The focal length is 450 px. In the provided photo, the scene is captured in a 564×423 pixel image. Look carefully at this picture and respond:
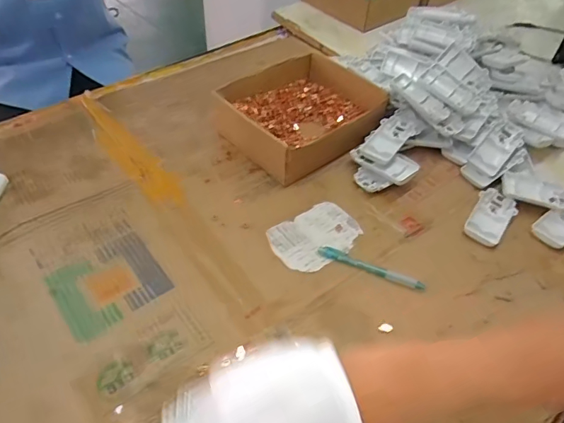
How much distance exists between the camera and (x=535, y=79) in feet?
2.542

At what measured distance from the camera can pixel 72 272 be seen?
1.677 ft

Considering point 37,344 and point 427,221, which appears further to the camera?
point 427,221

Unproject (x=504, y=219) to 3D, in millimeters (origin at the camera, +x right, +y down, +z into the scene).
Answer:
(295, 11, 591)

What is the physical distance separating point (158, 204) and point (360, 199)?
27.0 centimetres

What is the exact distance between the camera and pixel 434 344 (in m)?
0.480

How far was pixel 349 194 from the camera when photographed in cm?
61.7

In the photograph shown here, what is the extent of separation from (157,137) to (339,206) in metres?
0.293

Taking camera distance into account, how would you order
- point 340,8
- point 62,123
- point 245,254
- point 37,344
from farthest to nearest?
point 340,8 > point 62,123 > point 245,254 > point 37,344

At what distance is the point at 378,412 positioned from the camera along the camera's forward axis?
42.9cm

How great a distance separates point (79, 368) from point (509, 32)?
985 millimetres

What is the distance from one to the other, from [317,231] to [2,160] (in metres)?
0.455

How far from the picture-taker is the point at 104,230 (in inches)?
21.79

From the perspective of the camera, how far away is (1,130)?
667 millimetres

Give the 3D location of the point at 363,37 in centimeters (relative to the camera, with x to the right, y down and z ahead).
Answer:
(15.9, -34.0, 87.2)

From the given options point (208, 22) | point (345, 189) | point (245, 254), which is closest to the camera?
point (245, 254)

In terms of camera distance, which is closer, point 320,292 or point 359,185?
point 320,292

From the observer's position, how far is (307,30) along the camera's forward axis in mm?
910

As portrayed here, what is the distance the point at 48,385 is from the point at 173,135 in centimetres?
37.9

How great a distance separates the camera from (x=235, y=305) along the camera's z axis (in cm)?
49.4

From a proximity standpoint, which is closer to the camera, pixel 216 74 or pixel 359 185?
pixel 359 185

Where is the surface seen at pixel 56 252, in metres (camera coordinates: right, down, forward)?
(-0.269, 0.049, 0.532)

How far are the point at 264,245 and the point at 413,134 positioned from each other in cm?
27.8
